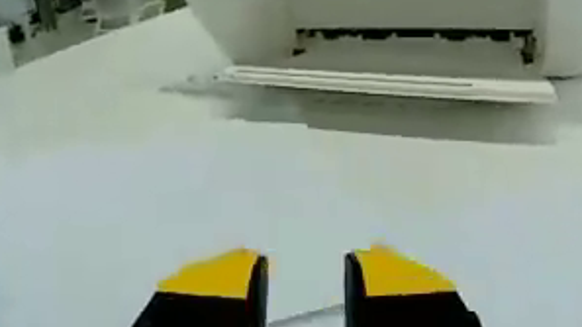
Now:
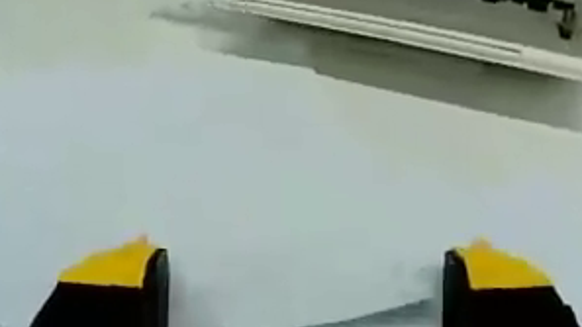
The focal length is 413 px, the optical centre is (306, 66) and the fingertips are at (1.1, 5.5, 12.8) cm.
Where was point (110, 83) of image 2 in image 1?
[132, 154]
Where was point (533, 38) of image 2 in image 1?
[497, 68]
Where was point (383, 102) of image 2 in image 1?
[365, 146]
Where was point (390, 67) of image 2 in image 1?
[372, 113]
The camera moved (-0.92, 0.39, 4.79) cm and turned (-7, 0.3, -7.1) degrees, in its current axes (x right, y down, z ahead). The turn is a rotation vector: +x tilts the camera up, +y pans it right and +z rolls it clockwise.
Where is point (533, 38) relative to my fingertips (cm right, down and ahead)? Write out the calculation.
In image 1: (497, 68)
Lens distortion: too large to triangulate
Depth ≈ 28.7 cm
Right of the camera ≈ 17.8 cm
Down from the camera ≈ -2.2 cm
From the fingertips = (right, down, depth) - fingertips = (17.8, -2.2, 28.7) - (1.1, 5.5, 12.8) = (16.7, -7.7, 15.9) cm
Between the fingers? no
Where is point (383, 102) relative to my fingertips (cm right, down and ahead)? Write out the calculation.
In image 1: (365, 146)
Lens distortion: small
Corrected for the turn = (365, 146) rotated by (7, -0.3, 7.1) degrees = (355, 101)
Disparity in x = 355 - 383 = -28 px
Pixels from centre = 355 - 306 = 49 px
Depth = (focal length × move right - pixels from centre × move ahead) / disparity = (413 × (-0.92) - 49 × 4.79) / (-28) = (-379.96 - 234.71) / (-28) = -614.67 / (-28) = 22.0 cm
Right of the camera = (x - centre x) × depth / focal length = (383 - 306) × 22.0 / 413 = 4.1 cm
Down from the camera = (y - centre y) × depth / focal length = (102 - 66) × 22.0 / 413 = 1.9 cm
From the fingertips = (right, down, depth) - fingertips = (4.1, 1.9, 22.0) - (1.1, 5.5, 12.8) = (3.0, -3.6, 9.2) cm
Between the fingers? no
